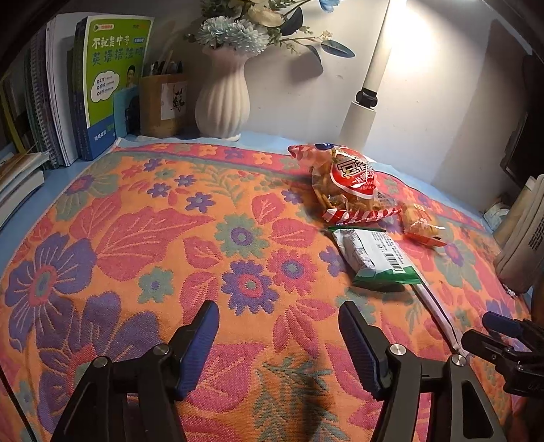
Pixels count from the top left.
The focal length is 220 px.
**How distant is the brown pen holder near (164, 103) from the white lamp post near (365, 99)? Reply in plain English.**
The distance from the white lamp post near (365, 99) to the brown pen holder near (164, 103) is 0.335 metres.

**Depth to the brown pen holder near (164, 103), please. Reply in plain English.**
The brown pen holder near (164, 103) has a depth from the camera of 0.321 metres.

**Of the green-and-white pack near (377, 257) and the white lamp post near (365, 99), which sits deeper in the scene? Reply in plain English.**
Between the green-and-white pack near (377, 257) and the white lamp post near (365, 99), the greater distance from the camera belongs to the white lamp post.

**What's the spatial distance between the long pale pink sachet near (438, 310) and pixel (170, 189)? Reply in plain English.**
From the long pale pink sachet near (438, 310) to pixel (170, 189) it is 0.292 metres.

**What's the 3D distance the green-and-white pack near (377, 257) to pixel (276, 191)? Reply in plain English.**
The estimated distance from pixel (276, 191) to the green-and-white pack near (377, 257) is 0.131 metres.

